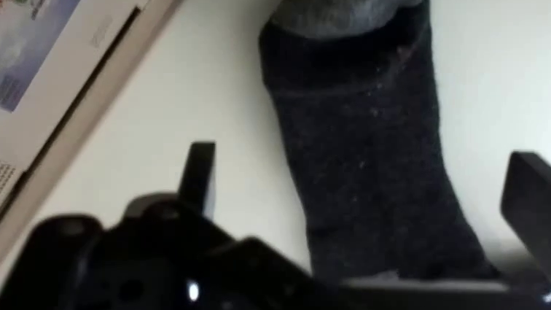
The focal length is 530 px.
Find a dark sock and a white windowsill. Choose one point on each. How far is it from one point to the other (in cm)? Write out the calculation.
Dark sock: at (369, 133), depth ≈ 23.5 cm
White windowsill: at (501, 10), depth ≈ 22.5 cm
Offset across the image ≈ 7.5 cm
Depth offset = 23.5 - 22.5 = 1.0 cm
Distance = sqrt(offset across the image^2 + depth offset^2) = sqrt(7.5^2 + 1.0^2) = 7.6 cm
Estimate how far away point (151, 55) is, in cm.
21.5
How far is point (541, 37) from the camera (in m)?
0.23
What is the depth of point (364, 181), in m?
0.25
